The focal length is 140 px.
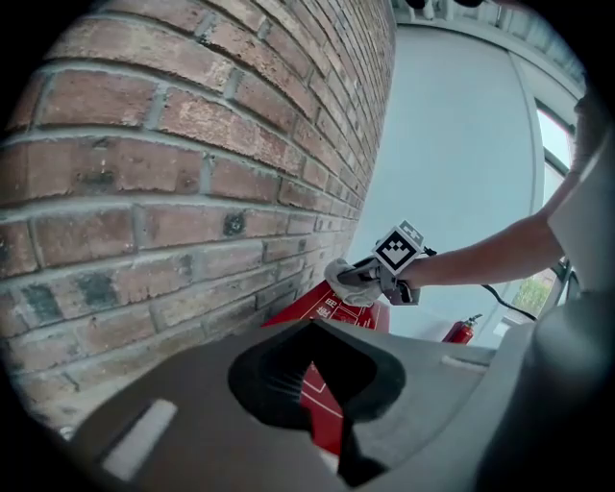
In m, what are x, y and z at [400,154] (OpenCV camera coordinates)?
(0.531, -0.545, 0.672)

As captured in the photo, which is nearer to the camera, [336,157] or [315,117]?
[315,117]

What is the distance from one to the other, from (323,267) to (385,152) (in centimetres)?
77.1

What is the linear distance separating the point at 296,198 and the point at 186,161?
0.676ft

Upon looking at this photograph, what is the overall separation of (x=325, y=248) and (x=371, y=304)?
0.266 m

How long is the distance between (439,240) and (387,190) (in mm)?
410

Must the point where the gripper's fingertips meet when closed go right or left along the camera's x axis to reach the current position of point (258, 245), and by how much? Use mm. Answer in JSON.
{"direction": "left", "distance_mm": 97}

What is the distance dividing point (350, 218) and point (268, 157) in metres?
0.551

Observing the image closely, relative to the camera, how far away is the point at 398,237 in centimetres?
22.2

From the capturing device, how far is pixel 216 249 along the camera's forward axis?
183 mm

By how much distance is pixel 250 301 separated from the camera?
0.284 metres

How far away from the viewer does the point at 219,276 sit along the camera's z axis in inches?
7.93

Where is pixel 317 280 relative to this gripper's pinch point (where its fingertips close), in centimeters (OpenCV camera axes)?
(3.1, 8.3, 49.6)

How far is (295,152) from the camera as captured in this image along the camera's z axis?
23.5 cm

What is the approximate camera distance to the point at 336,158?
366mm

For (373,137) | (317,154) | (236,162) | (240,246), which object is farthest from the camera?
(373,137)

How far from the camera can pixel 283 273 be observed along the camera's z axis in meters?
0.358

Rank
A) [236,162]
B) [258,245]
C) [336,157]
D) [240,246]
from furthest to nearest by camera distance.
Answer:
[336,157] > [258,245] > [240,246] > [236,162]

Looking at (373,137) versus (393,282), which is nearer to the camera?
(393,282)

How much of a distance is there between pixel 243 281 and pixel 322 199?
0.284m

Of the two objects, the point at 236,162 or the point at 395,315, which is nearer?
the point at 236,162

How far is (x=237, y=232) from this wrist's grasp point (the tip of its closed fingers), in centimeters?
16.7

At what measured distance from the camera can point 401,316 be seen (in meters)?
0.779

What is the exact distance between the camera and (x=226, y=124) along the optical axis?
12.5 centimetres

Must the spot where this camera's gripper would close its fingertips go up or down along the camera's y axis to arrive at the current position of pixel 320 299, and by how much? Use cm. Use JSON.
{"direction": "down", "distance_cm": 6.6}

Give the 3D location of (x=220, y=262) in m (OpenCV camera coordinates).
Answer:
(-0.130, 0.022, 0.196)

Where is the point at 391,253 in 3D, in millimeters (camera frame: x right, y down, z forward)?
(144, 9, 231)
